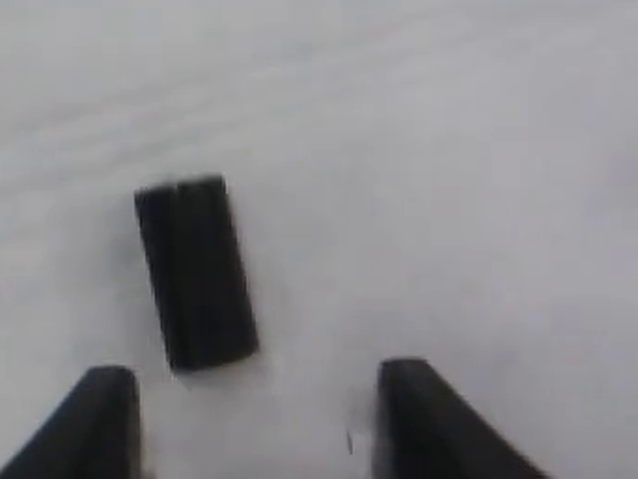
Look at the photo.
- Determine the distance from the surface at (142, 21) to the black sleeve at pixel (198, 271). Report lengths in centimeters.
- Just about 5.1 centimeters.
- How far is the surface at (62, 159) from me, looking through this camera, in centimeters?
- Its depth is about 17.5 centimeters.
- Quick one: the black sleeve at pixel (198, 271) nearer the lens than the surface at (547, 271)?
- yes
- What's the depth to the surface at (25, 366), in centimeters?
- It's 17.5 centimeters away.
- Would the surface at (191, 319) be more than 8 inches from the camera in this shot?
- no
